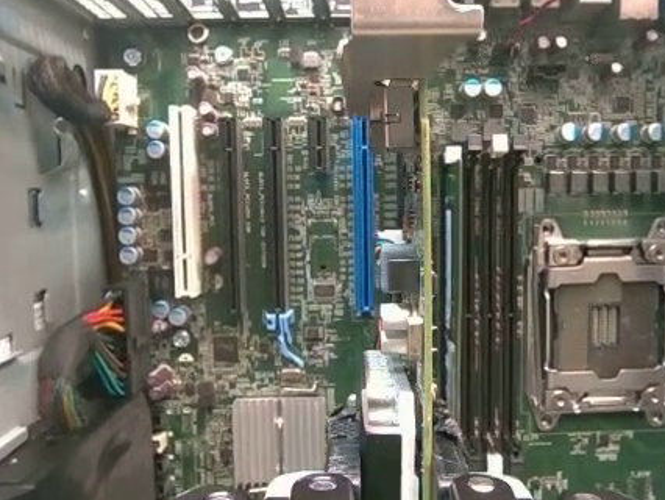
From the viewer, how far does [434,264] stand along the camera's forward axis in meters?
0.290

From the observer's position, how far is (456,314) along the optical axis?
276 mm

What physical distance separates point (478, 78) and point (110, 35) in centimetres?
17.1

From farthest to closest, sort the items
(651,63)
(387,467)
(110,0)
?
(651,63), (110,0), (387,467)

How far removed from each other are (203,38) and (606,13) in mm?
181

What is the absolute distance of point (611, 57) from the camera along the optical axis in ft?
0.920

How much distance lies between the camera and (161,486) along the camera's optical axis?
0.979ft

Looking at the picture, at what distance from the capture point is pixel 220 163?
0.288 metres

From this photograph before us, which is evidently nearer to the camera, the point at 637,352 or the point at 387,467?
the point at 387,467

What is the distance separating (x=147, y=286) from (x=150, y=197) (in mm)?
41

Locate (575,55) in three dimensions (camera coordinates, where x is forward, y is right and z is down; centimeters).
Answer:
(28.1, 11.4, -9.1)

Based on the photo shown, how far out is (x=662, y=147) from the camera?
0.931 feet

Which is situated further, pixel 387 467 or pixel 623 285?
pixel 623 285

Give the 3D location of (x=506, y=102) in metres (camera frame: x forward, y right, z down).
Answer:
(0.284, 0.082, -0.069)

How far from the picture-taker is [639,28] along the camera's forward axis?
279 mm

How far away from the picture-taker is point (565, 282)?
285 mm

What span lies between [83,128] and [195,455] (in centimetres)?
16.0
